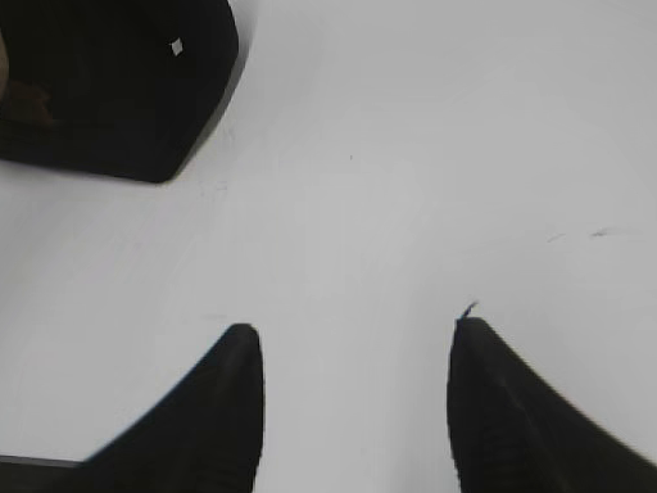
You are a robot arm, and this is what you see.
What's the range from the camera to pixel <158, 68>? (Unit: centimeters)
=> Somewhere near 39.0 centimeters.
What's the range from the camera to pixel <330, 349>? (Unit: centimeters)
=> Somewhere near 36.1 centimeters.
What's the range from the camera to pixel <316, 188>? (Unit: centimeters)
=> Somewhere near 42.6 centimeters.
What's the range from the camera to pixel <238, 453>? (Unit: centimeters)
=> Somewhere near 9.9 centimeters.
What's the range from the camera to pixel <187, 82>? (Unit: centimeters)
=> Somewhere near 42.0 centimeters.
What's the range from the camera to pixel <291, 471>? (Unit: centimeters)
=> Somewhere near 32.8 centimeters.
